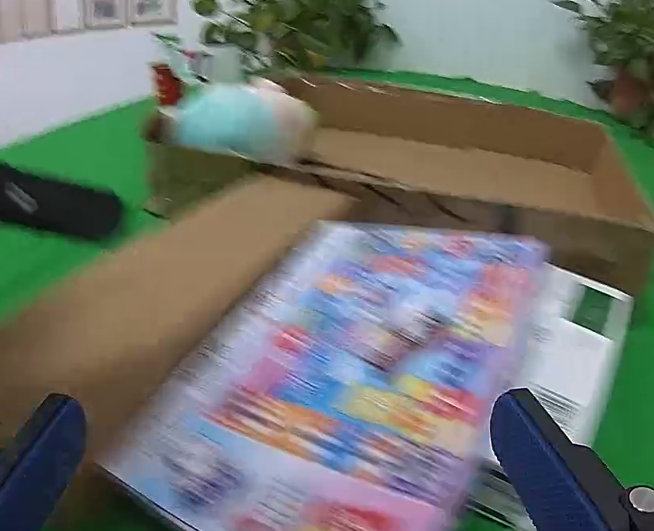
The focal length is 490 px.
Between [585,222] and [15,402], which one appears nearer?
[15,402]

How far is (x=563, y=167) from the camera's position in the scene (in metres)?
0.564

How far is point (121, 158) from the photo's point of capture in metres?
0.557

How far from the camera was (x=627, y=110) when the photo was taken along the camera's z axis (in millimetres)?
1094

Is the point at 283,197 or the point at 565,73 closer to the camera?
the point at 283,197

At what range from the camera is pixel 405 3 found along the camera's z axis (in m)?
1.372

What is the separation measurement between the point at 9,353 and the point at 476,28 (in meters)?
1.501

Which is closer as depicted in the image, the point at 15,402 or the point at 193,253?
the point at 15,402

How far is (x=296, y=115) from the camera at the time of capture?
436mm

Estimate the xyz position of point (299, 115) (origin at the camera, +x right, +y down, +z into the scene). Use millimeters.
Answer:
(-25, -140, 442)

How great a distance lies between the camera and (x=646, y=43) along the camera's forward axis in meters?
0.926

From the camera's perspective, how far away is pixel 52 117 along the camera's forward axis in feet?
7.460

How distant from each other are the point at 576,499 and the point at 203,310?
16.8 cm

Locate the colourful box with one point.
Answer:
[350,376]

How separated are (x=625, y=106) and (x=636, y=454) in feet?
3.985

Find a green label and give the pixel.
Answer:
[580,335]

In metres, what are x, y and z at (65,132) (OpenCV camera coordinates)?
(-0.404, -0.206, 0.663)

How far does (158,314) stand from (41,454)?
0.125m

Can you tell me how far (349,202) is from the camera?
0.314 m
